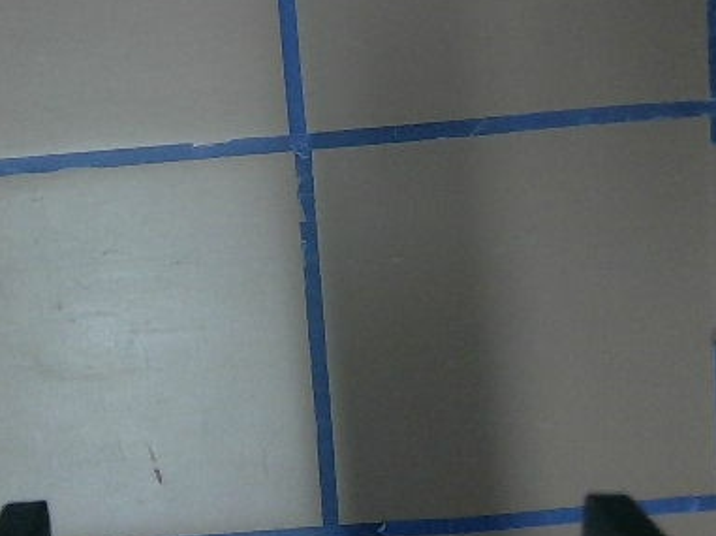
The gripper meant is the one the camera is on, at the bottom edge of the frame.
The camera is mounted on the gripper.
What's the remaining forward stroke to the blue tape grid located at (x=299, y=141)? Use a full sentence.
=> The approach-axis offset between the TCP and the blue tape grid located at (x=299, y=141) is 35.8 centimeters.
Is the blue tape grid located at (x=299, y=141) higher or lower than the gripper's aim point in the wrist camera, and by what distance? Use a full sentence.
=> The vertical component of the blue tape grid located at (x=299, y=141)'s offset from the gripper axis, in the wrist image, is 5.3 centimeters up.
